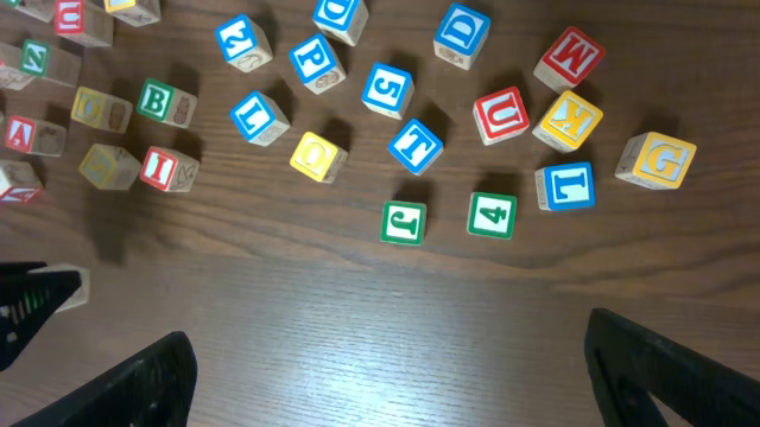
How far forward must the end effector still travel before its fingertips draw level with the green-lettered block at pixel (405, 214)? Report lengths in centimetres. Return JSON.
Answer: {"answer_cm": 18.5}
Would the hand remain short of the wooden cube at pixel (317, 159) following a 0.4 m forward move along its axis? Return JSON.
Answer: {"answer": false}
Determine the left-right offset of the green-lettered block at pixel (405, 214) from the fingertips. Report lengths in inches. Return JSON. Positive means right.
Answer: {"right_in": 0.8}
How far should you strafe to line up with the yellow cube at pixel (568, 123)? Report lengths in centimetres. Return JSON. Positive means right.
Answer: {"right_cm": 12.9}
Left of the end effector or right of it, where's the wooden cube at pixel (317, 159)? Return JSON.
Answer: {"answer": "left"}
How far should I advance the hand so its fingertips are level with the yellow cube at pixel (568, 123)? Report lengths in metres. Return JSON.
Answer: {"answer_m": 0.191}
